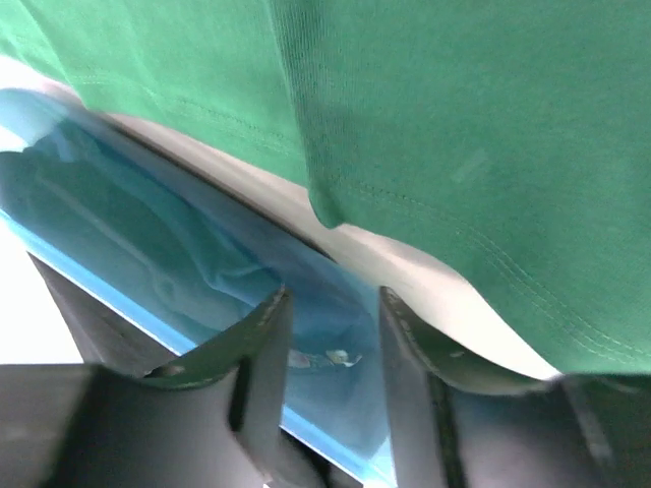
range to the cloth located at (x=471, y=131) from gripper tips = 8.2 cm
